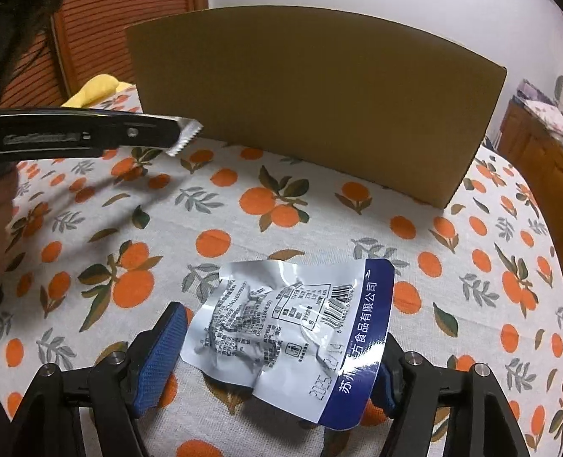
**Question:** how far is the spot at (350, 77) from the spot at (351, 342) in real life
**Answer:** 0.148 meters

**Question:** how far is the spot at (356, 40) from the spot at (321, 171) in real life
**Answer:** 0.105 meters

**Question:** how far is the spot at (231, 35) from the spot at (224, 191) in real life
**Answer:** 0.115 meters

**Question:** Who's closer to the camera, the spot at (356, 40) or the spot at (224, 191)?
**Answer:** the spot at (356, 40)

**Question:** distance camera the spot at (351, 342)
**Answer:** 0.067 meters

